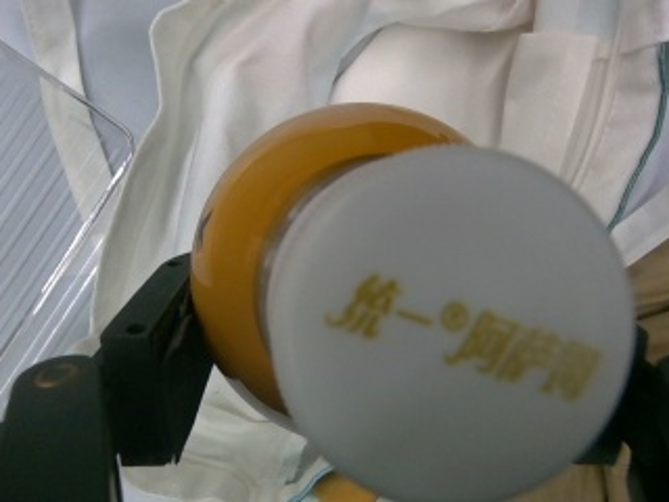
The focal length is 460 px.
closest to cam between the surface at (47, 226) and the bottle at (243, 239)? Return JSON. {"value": "bottle at (243, 239)"}
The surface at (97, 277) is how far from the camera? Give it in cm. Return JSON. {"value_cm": 17.6}
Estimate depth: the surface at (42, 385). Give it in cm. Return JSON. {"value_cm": 6.2}
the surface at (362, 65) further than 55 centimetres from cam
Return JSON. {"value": false}
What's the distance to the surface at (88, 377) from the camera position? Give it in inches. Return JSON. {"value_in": 2.5}
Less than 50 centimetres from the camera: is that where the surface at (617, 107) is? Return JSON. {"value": true}
